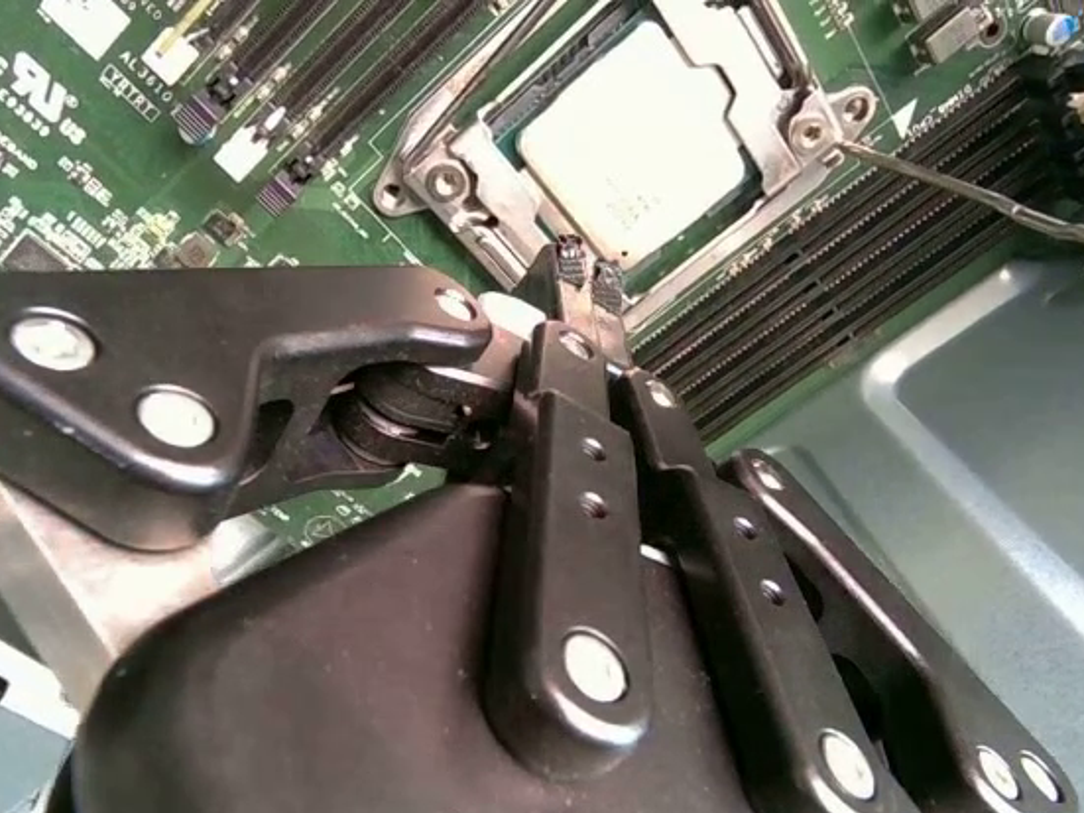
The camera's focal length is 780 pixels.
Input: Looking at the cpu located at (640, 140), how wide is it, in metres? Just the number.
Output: 0.042
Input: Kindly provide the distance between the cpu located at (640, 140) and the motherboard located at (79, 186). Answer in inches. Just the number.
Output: 4.9
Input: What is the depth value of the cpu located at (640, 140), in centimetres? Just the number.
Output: 17.1
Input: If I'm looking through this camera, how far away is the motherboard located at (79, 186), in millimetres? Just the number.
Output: 172
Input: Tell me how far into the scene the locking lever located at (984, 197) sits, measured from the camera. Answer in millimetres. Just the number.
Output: 143
